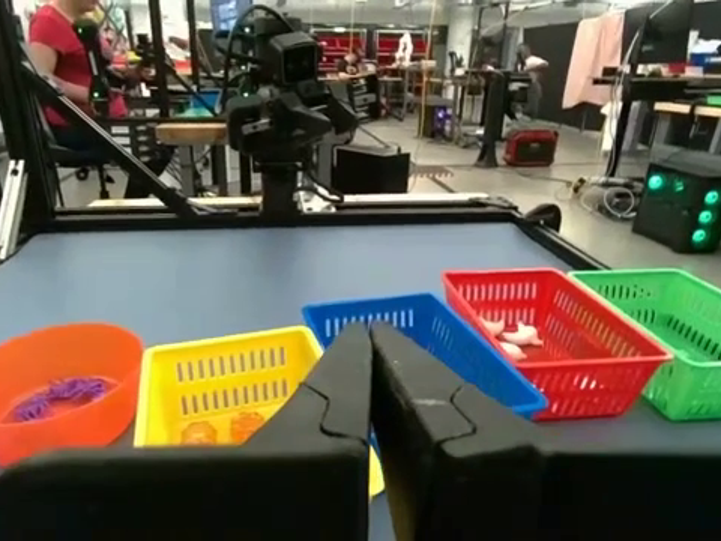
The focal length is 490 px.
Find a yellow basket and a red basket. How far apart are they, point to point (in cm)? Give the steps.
Yellow basket: pixel (215, 377), depth ≈ 33.2 cm
Red basket: pixel (582, 377), depth ≈ 31.4 cm
Gap across the image ≈ 24.0 cm
Depth gap = 33.2 − 31.4 = 1.8 cm
Distance = √(gap across the image² + depth gap²) = √(24.0² + 1.8²) = 24.1 cm
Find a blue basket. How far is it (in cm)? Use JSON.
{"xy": [418, 314], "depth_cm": 39.7}
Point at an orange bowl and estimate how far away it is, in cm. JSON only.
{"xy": [81, 350], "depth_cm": 37.7}
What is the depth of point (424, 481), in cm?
6.6
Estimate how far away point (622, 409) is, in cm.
33.5
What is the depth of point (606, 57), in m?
3.90
